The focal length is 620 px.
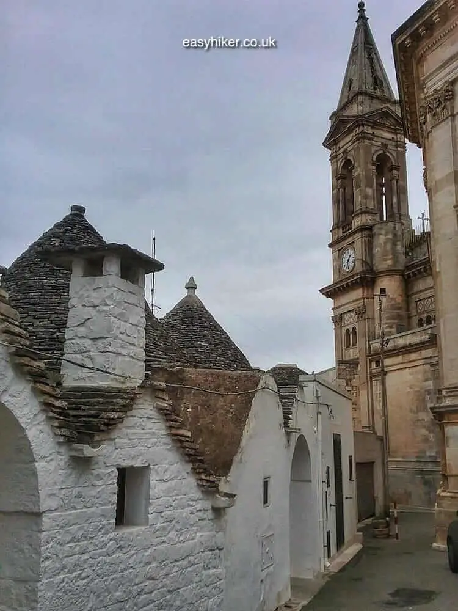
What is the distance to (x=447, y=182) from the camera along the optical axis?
17.7 m

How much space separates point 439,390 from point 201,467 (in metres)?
10.7

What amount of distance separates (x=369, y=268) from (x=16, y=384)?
31.8m

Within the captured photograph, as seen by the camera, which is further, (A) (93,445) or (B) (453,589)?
(B) (453,589)

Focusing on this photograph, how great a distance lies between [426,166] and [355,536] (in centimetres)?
1178

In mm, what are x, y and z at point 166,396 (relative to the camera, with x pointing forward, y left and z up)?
(8047, 809, -1172)

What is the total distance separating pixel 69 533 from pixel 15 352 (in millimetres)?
1818

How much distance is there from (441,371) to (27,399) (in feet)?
45.3

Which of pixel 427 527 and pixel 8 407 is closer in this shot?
pixel 8 407

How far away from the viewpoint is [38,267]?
12.3 metres

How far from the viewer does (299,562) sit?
48.0 feet

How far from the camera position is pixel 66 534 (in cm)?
594

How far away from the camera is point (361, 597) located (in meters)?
12.8

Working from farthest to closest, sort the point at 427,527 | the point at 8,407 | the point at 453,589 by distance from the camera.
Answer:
1. the point at 427,527
2. the point at 453,589
3. the point at 8,407

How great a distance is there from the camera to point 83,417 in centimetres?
704

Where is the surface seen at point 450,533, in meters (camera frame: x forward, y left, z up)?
(14.12, -5.03, -5.16)

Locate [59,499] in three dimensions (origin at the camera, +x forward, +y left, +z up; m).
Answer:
(5.91, 1.61, -1.84)

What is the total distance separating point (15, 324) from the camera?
5.96 metres

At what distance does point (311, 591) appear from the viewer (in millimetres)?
13305

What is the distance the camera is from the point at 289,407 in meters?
13.3

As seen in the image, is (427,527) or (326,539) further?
(427,527)

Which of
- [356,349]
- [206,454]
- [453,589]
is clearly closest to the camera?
[206,454]

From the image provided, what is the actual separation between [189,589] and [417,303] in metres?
29.0
